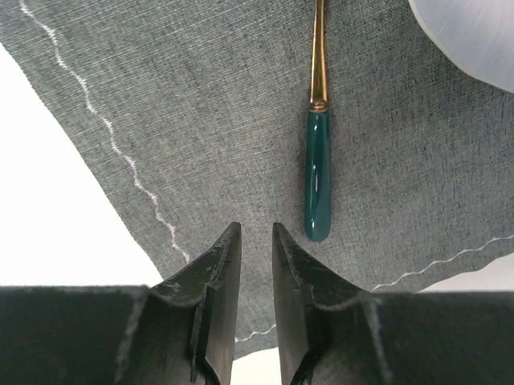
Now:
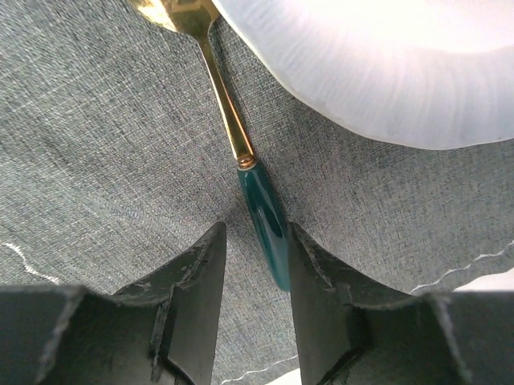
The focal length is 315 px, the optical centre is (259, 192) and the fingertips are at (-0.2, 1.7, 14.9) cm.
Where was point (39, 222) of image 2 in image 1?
[156, 142]
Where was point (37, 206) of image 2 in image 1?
[158, 126]
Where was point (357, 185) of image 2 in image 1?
[428, 141]
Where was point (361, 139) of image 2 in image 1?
[439, 97]
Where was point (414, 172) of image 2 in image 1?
[478, 135]
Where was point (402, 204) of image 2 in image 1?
[463, 164]
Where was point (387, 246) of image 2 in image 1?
[443, 205]
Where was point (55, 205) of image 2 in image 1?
[172, 127]
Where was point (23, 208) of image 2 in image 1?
[148, 126]
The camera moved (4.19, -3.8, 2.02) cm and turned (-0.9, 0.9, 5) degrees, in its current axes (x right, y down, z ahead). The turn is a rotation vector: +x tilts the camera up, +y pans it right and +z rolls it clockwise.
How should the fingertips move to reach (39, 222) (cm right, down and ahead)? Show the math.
In image 1: (156, 142)
Lens distortion: small
Corrected for the turn = (156, 142) rotated by (0.9, -0.9, -5) degrees = (146, 146)
Shift in x = 146 - 39 = 107 px
Pixels from centre = 146 - 259 = -113 px
Depth = (focal length · move right - pixels from centre · move ahead) / shift = (315 · 4.19 - (-113) · 2.02) / 107 = (1319.85 - (-228.26)) / 107 = 1548.11 / 107 = 14.5 cm
Right of the camera ≈ -10.3 cm
Down from the camera ≈ 1.4 cm
Offset = (right, down, depth) - fingertips = (-10.3, 1.4, 14.5) - (-0.2, 1.7, 14.9) = (-10.1, -0.3, -0.4) cm
Between the fingers? no
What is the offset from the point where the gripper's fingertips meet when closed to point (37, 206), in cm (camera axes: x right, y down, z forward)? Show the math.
In image 1: (158, 126)
Lens distortion: small
Corrected for the turn = (158, 126) rotated by (0.9, -0.9, -5) degrees = (147, 130)
Shift in x = 147 - 37 = 110 px
Pixels from centre = 147 - 259 = -112 px
Depth = (focal length · move right - pixels from centre · move ahead) / shift = (315 · 4.19 - (-112) · 2.02) / 110 = (1319.85 - (-226.24)) / 110 = 1546.09 / 110 = 14.1 cm
Right of the camera ≈ -10.1 cm
Down from the camera ≈ 0.6 cm
Offset = (right, down, depth) - fingertips = (-10.1, 0.6, 14.1) - (-0.2, 1.7, 14.9) = (-9.9, -1.1, -0.8) cm
Between the fingers? no
